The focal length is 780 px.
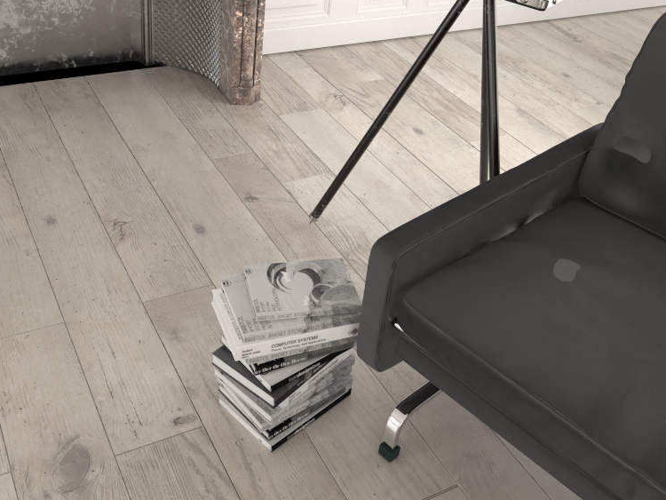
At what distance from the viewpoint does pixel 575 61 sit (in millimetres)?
4052

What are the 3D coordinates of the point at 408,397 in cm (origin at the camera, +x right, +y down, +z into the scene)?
(18, 34, 189)

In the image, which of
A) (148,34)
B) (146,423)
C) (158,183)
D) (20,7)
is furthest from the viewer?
(148,34)

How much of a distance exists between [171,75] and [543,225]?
2081 mm

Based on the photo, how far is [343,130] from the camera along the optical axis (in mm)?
3192

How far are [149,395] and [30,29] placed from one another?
6.43 ft

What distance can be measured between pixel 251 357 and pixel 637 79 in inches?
44.6

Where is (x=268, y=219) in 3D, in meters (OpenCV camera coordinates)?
(-0.22, -0.10, 2.63)

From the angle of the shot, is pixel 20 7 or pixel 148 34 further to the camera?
pixel 148 34

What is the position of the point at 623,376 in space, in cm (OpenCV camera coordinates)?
(52, 23, 146)

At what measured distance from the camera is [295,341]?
177 cm

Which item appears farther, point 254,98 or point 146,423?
point 254,98

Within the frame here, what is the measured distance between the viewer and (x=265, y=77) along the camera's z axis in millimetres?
3512

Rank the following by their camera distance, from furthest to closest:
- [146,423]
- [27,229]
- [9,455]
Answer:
[27,229] → [146,423] → [9,455]

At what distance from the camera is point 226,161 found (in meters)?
2.90

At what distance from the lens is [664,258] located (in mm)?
1824

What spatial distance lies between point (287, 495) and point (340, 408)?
29cm

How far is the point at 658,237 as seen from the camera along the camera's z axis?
6.28ft

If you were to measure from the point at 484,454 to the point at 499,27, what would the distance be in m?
3.00

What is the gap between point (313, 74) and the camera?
360 cm

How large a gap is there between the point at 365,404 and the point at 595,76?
2.58 meters

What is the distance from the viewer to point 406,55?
389cm

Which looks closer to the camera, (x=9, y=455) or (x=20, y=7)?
(x=9, y=455)
